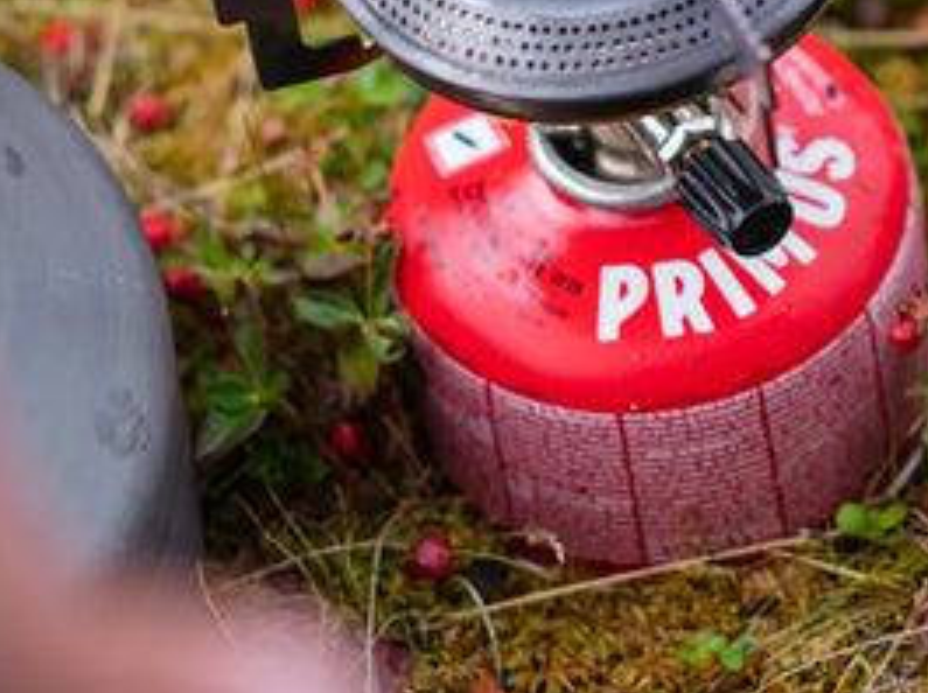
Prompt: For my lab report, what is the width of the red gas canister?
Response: 10.2 cm

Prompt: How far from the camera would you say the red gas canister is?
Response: 68.0 cm

